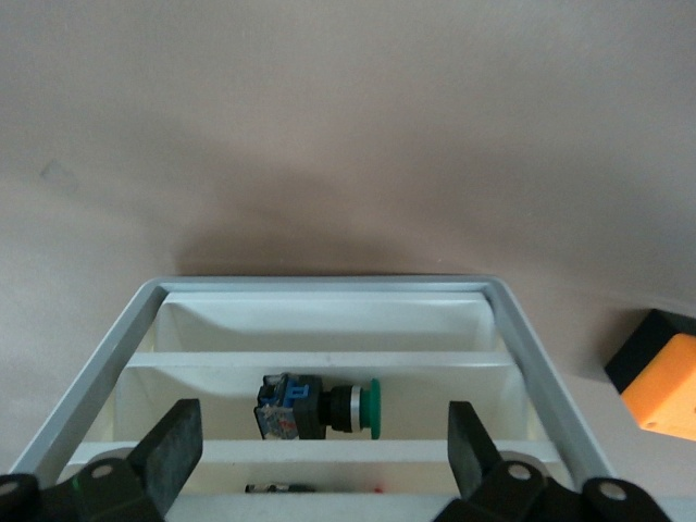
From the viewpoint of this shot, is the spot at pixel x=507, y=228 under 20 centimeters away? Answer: no
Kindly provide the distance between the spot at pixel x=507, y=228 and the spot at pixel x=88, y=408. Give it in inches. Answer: I'd say 11.7 inches.
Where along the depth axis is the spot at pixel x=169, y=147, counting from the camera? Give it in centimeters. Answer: 29.1 centimeters from the camera.
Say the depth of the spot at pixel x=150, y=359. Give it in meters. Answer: Its depth is about 0.271 meters.
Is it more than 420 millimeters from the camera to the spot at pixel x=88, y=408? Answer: no
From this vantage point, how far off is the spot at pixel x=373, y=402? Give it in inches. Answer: 10.2 inches or so.
